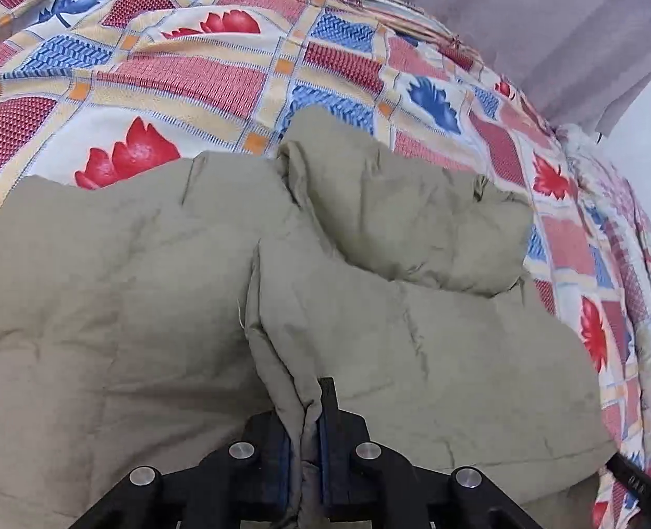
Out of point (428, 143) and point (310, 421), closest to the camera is point (310, 421).
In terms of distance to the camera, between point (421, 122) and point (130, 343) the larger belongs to point (421, 122).
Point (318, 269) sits 17 centimetres from the camera.
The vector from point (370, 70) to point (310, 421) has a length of 36 centimetres.
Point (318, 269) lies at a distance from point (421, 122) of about 27 centimetres.
